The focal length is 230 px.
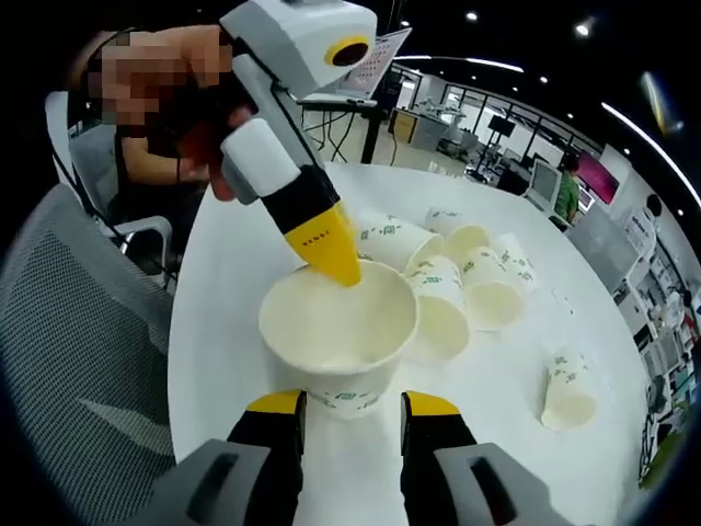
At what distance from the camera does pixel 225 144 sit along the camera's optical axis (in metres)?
0.07

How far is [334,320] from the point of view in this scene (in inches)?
4.88

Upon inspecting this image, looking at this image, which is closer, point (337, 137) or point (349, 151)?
point (349, 151)

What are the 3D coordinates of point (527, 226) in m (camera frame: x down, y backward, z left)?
(-0.165, -0.524, -0.523)

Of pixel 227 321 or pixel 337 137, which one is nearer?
pixel 227 321

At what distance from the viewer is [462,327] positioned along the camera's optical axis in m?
0.15

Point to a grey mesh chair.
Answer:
(83, 363)

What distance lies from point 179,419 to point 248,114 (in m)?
0.20

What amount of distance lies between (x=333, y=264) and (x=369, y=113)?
64.3 cm

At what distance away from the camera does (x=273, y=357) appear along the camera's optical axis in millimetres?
167

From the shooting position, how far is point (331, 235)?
102 mm

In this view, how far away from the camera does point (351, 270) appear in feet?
0.38

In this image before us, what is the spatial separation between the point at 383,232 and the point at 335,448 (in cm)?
19.2

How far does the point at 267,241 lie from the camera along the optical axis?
25.7cm

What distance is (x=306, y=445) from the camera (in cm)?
12.7

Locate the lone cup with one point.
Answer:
(570, 391)

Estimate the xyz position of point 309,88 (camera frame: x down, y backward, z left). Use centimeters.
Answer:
(-11.8, -10.2, 2.6)

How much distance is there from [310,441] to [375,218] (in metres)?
0.21

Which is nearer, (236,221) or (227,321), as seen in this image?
(227,321)
